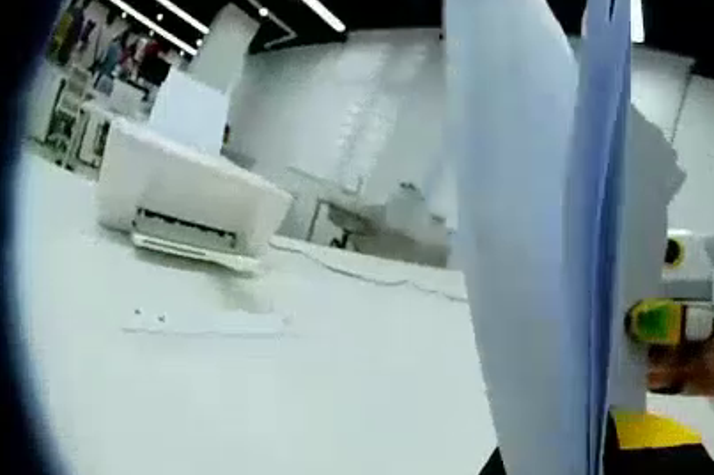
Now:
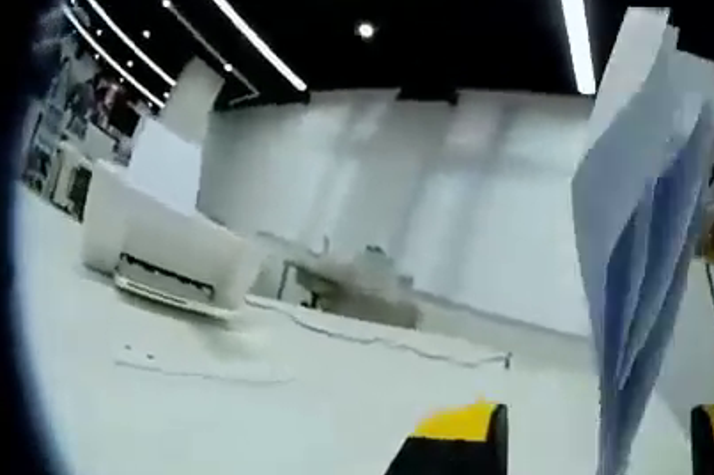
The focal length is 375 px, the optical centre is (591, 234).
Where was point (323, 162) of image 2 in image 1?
[360, 101]
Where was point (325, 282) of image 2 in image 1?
[356, 220]
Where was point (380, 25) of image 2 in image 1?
out of view
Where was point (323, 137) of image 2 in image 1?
[361, 76]
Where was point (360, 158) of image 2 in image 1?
[398, 96]
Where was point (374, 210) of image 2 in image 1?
[411, 148]
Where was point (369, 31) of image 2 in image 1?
out of view
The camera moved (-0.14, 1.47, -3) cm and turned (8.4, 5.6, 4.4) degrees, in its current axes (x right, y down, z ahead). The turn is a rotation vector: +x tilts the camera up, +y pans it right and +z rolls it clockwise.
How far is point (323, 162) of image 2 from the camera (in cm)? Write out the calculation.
Same point in image 1: (360, 101)
Lens distortion: too large to triangulate
Depth ≈ 301.0 cm
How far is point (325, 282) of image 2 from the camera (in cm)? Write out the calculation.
Same point in image 1: (356, 220)
Lens distortion: too large to triangulate
Depth ≈ 217.6 cm
